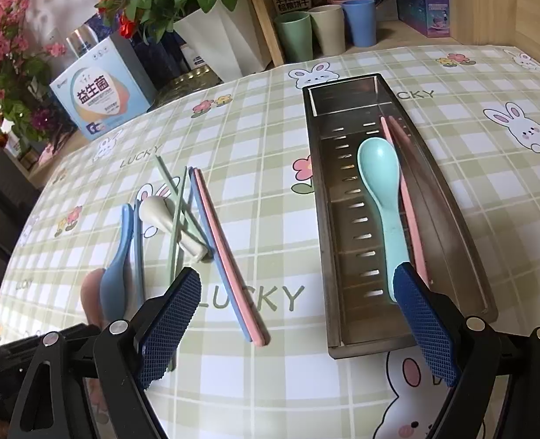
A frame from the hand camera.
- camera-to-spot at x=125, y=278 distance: 26 centimetres
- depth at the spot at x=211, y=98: 46 centimetres
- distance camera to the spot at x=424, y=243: 18 centimetres
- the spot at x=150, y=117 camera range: 50 centimetres
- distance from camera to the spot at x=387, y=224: 18 centimetres
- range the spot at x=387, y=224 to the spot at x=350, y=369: 10 centimetres
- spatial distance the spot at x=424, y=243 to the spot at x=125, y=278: 29 centimetres
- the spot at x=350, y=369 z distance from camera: 15 centimetres
